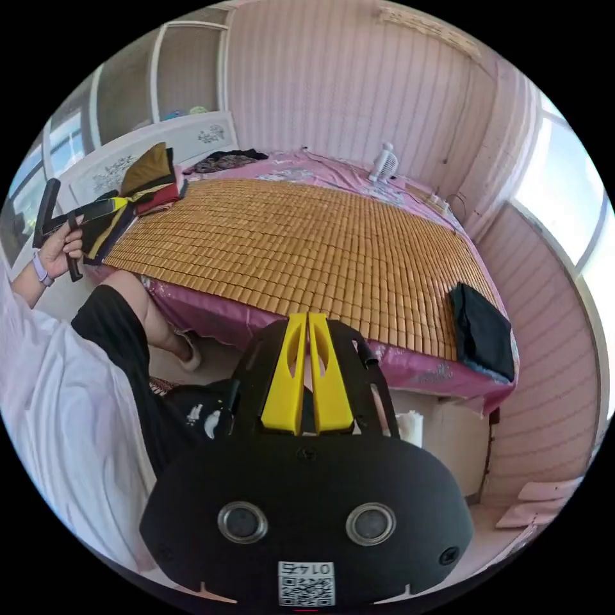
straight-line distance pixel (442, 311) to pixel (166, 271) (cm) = 90
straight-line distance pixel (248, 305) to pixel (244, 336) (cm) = 12
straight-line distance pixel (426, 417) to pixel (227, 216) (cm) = 144
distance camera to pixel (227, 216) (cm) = 65
